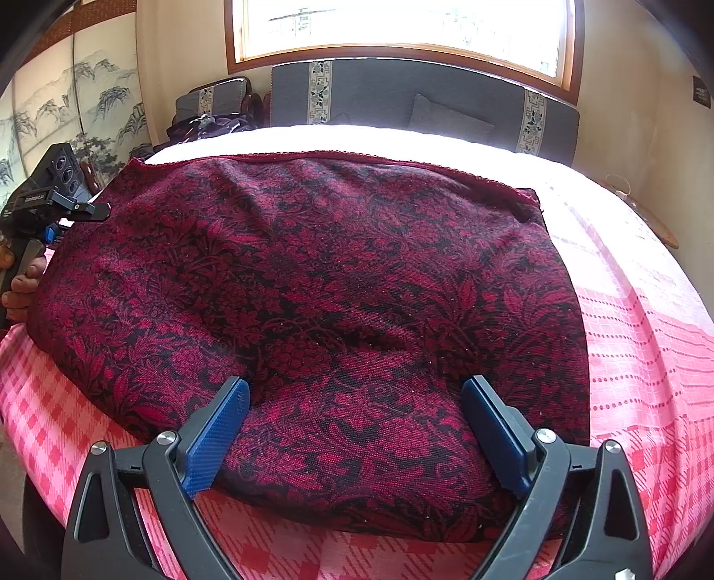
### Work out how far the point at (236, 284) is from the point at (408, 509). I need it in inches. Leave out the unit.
5.2

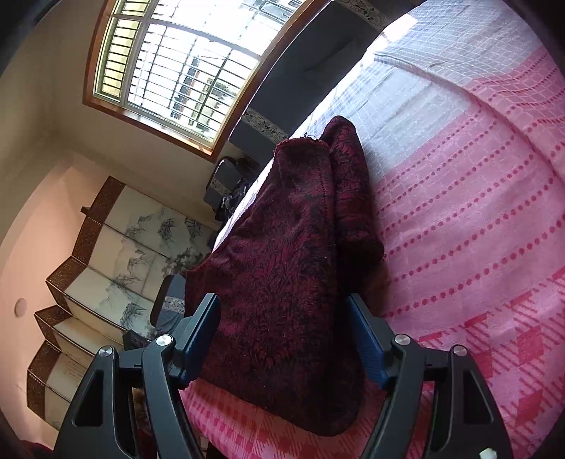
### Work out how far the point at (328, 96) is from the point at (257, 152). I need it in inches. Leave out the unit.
44.5

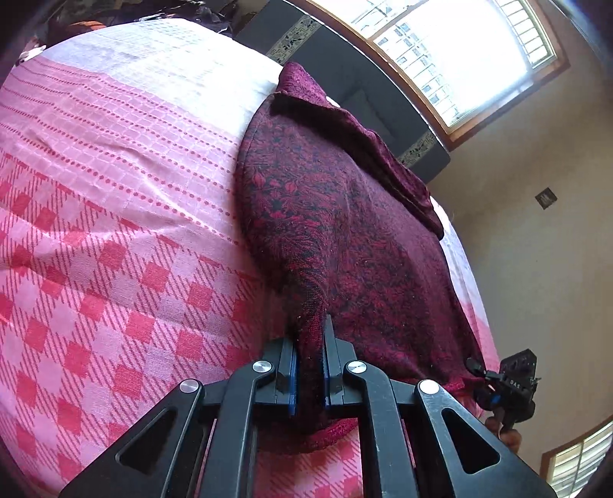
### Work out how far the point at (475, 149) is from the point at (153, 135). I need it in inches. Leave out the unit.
84.4

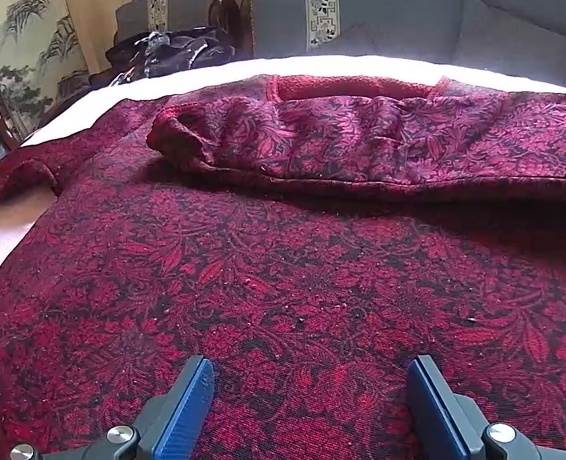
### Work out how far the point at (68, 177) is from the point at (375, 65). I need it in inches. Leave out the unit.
14.8

